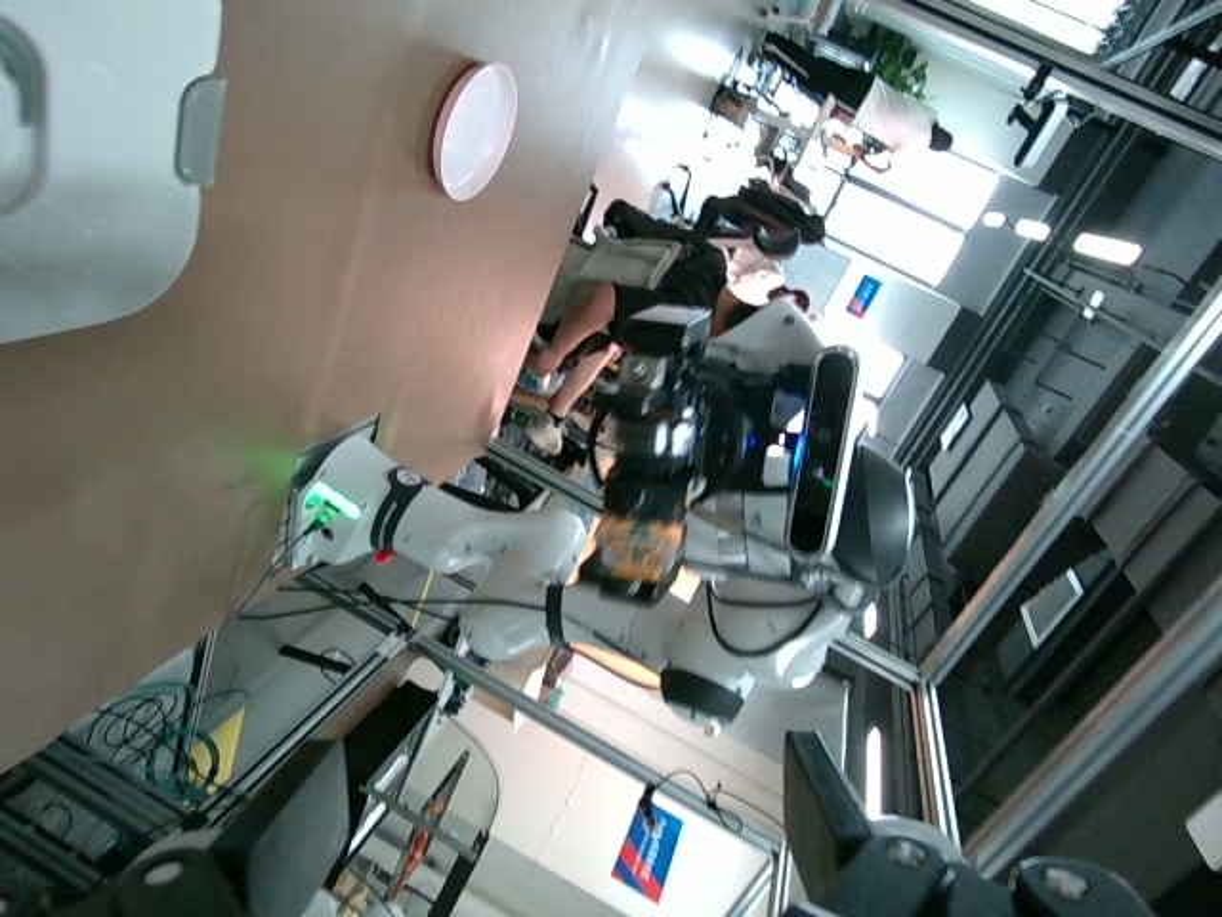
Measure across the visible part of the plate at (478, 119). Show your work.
Actual size ≈ 18.1 cm
Edge pixels: (452, 196), (496, 63)
Size in pixels = √((496 − 452)² + (196 − 63)²) = 140 px
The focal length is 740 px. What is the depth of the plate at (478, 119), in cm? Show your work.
Distance = focal length × actual size / size in pixels = 740 × 18.1 / 140 = 95.7 cm
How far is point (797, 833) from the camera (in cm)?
13.7
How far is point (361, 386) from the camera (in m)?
1.087
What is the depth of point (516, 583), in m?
1.073
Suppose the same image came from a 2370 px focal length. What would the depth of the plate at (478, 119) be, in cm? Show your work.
Distance = focal length × actual size / size in pixels = 2370 × 18.1 / 140 = 306.4 cm
